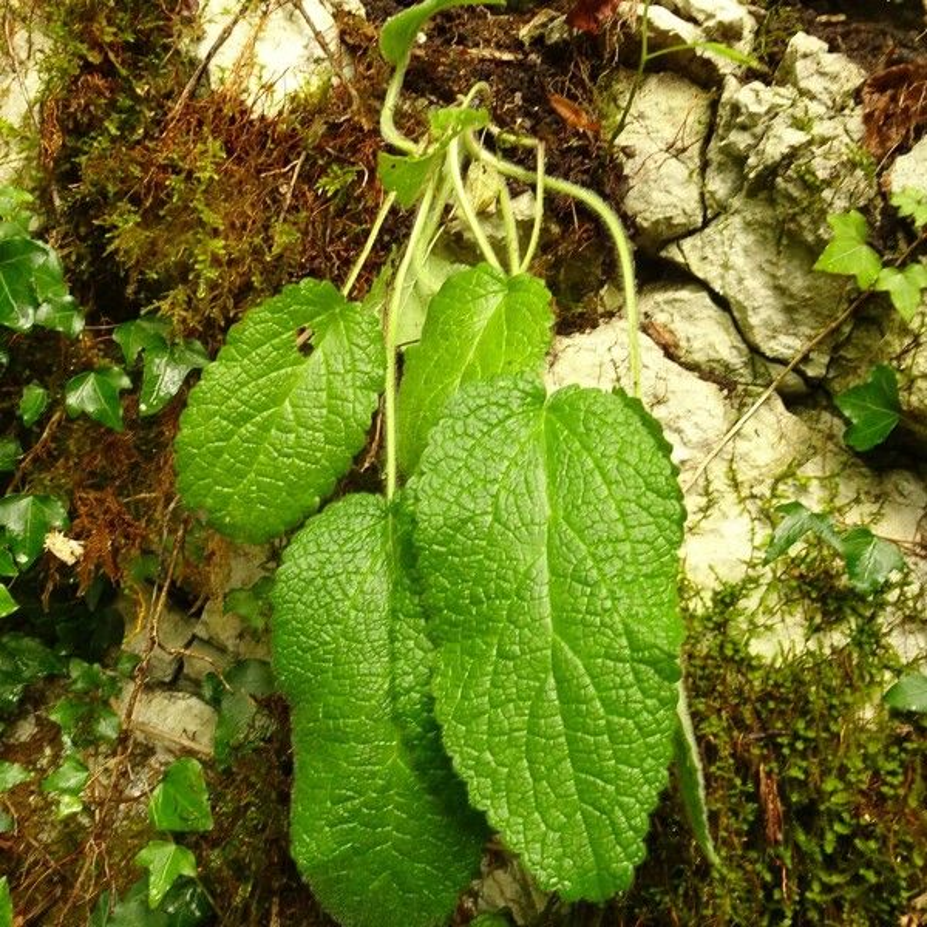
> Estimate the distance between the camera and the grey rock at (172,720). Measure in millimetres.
335mm
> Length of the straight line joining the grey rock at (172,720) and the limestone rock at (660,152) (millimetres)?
191mm
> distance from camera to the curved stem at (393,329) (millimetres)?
287mm
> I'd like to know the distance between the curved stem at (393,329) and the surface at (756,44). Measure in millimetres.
123mm
